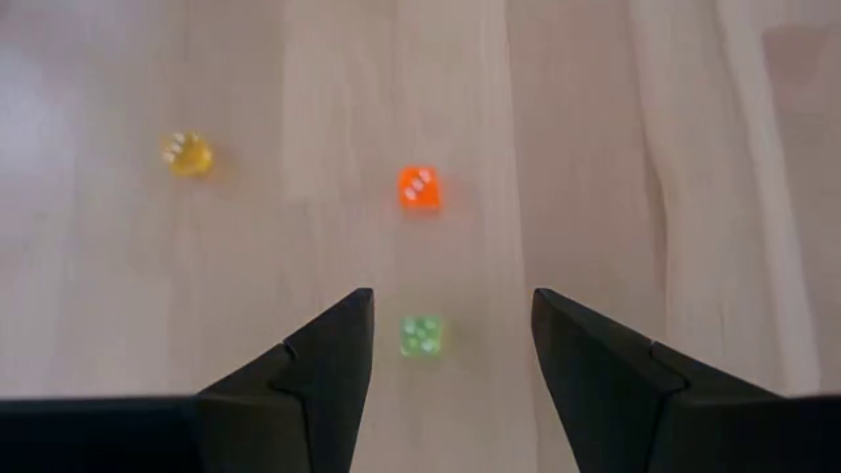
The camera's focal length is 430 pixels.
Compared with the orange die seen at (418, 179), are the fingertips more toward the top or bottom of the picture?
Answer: Bottom
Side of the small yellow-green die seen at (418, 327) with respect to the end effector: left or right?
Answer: Left
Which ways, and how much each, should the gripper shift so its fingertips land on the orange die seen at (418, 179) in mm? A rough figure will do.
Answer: Left: 11 millimeters, up: 19 millimeters, forward: 58 millimeters
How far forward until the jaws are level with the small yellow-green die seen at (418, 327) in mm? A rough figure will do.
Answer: 39 millimeters
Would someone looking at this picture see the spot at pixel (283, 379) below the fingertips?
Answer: Yes
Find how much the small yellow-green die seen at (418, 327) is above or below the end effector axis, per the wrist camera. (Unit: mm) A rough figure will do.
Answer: Down: 32 millimeters
